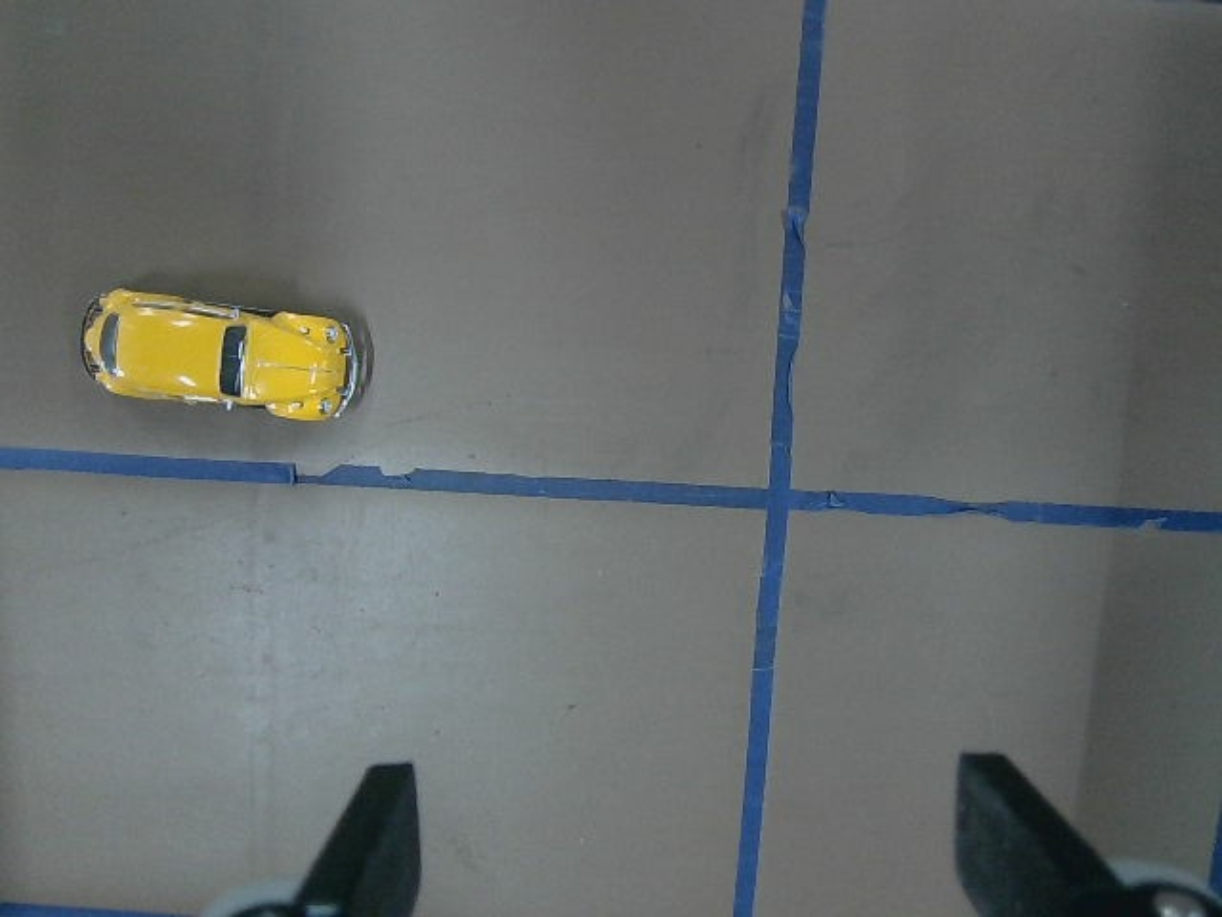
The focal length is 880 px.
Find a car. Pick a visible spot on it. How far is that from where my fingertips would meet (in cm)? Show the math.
Where the fingertips would meet: pixel (682, 784), depth ~ 16.0 cm
Car: pixel (149, 344), depth ~ 38.0 cm
Ahead = object depth - fingertip depth = 38.0 - 16.0 = 22.0 cm
Right of the fingertips ~ -21.5 cm
Down from the fingertips ~ -10.6 cm
Straight-line distance = sqrt(ahead**2 + right**2 + down**2) = sqrt(22.0**2 + (-21.5)**2 + (-10.6)**2) = 32.5 cm
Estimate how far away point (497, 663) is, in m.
0.437
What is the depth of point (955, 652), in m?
0.433
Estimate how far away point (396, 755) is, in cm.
44.3
